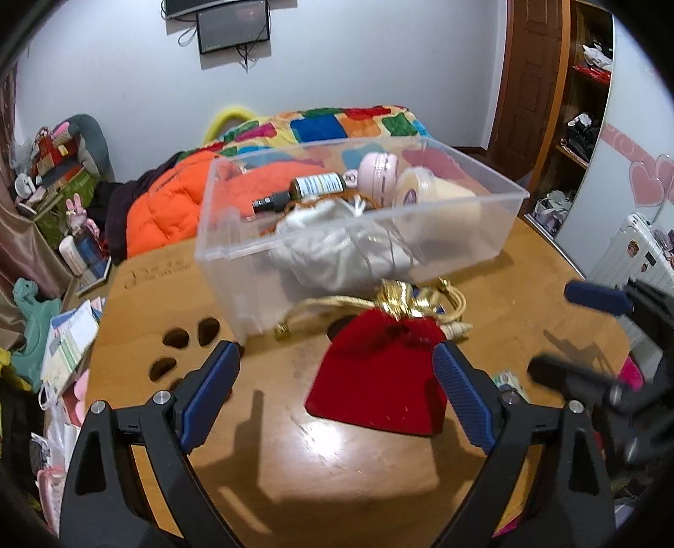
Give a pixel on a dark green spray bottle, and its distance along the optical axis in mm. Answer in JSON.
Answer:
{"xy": [303, 190], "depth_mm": 235}

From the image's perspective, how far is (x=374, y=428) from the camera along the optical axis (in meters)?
0.122

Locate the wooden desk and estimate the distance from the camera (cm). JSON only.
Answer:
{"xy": [295, 472], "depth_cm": 10.4}

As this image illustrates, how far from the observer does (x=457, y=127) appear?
1.836 metres

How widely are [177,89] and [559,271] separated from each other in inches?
69.91

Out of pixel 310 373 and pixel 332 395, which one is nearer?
pixel 332 395

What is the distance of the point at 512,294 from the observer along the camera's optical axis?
19.1cm

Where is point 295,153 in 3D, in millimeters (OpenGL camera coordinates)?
(-43, 120, -240)

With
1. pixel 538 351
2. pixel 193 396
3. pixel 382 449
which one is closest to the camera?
pixel 193 396

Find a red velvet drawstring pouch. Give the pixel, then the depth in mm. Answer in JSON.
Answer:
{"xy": [379, 380], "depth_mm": 131}

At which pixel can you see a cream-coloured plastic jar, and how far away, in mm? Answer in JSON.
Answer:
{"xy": [426, 190], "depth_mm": 188}

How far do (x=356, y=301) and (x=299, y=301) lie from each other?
35 millimetres

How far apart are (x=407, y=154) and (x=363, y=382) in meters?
0.266

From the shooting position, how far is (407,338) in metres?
0.139

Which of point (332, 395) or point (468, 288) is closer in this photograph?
point (332, 395)

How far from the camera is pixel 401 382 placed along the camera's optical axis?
0.423 ft

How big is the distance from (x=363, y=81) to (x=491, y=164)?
137.0 cm

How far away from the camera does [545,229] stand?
1136 mm

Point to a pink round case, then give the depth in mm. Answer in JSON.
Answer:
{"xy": [377, 173], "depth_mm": 233}

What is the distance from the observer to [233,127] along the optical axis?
4.352ft

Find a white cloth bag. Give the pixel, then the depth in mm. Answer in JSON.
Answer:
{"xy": [337, 249], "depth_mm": 139}

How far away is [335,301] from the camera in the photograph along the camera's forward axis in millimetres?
154

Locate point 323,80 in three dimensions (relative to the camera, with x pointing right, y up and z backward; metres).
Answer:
(-0.089, 1.202, -1.297)
